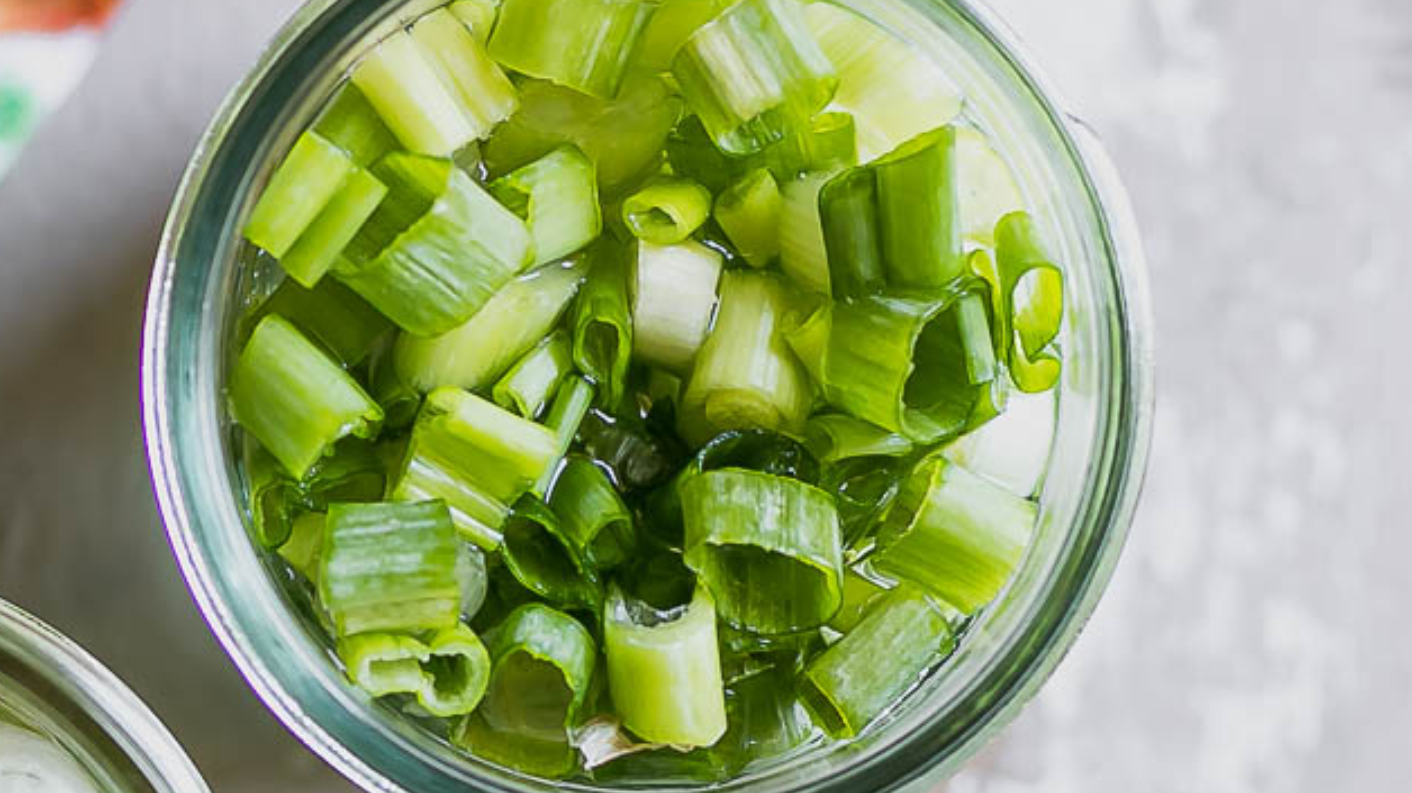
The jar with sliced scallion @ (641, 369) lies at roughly 34.4 cm from the camera.
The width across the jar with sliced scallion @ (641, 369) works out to 7.4 cm.
